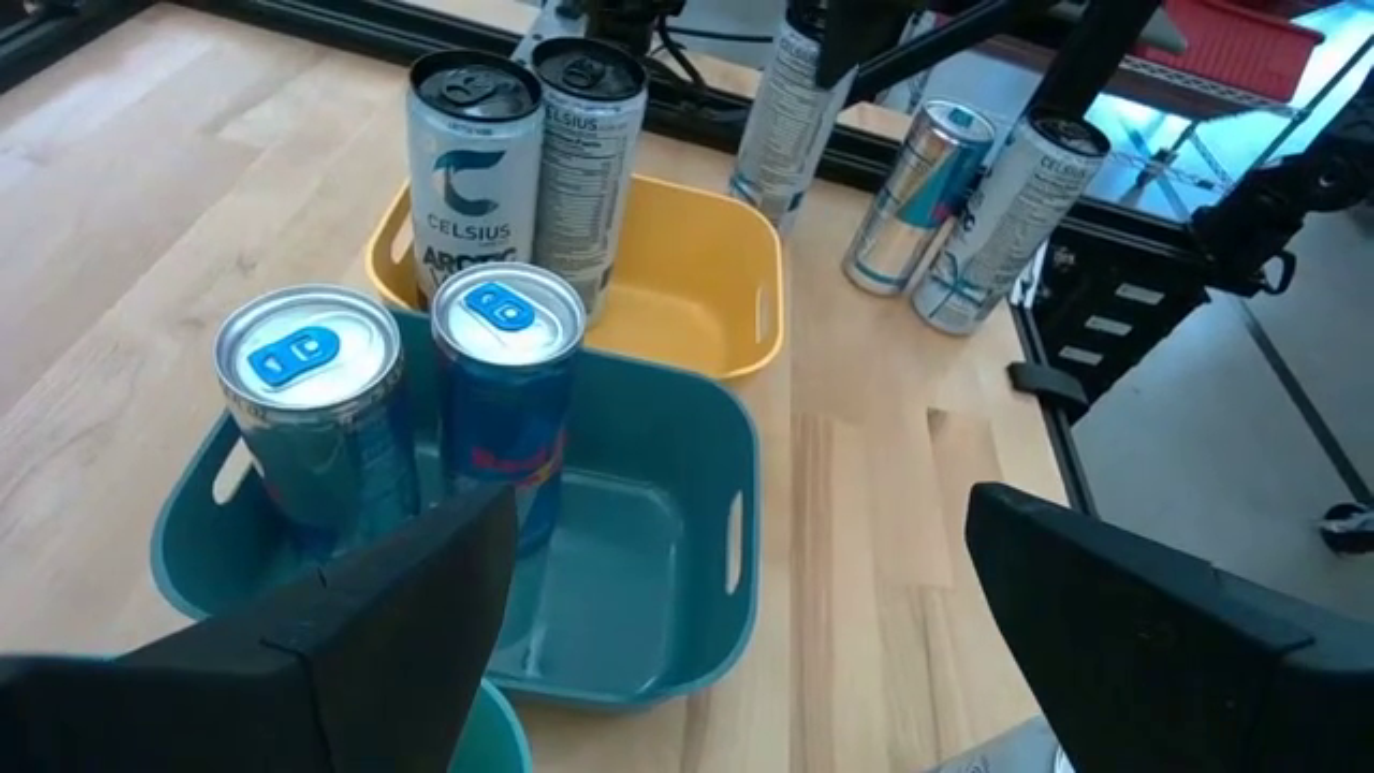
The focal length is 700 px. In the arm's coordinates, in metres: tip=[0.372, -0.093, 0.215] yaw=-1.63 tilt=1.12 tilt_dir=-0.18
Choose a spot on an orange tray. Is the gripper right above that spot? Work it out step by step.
Orange tray: at (688, 271)
Where the gripper would land: below the picture
Error right in the picture ~ 0.030 m
Error up in the picture ~ 0.305 m
Picture right, in the arm's axes = (cos(yaw), sin(yaw)) = (cos(-1.63), sin(-1.63)) = (-0.059, -0.998)
Picture up, in the arm's axes = (-sin(yaw), cos(yaw)) = (0.998, -0.059)
Move = error right * picture right + error up * picture up = 0.030 * (-0.059, -0.998) + 0.305 * (0.998, -0.059) = (0.303, -0.048) m
New position = tip + move = (0.372, -0.093) + (0.303, -0.048) = (0.675, -0.141) m
Distance to move = sqrt(0.303**2 + (-0.048)**2) = 0.307 m
Lined up (within 0.02 m)? 0.307 >= 0.02, so no
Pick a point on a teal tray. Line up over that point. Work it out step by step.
Teal tray: at (623, 561)
Where the gripper would land: below the picture
Error right in the picture ~ 0.007 m
Error up in the picture ~ 0.110 m
Picture right, in the arm's axes = (cos(yaw), sin(yaw)) = (cos(-1.63), sin(-1.63)) = (-0.059, -0.998)
Picture up, in the arm's axes = (-sin(yaw), cos(yaw)) = (0.998, -0.059)
Move = error right * picture right + error up * picture up = 0.007 * (-0.059, -0.998) + 0.110 * (0.998, -0.059) = (0.109, -0.013) m
New position = tip + move = (0.372, -0.093) + (0.109, -0.013) = (0.481, -0.106) m
Distance to move = sqrt(0.109**2 + (-0.013)**2) = 0.110 m
Lined up before the move (within 0.02 m)? 0.110 >= 0.02, so no
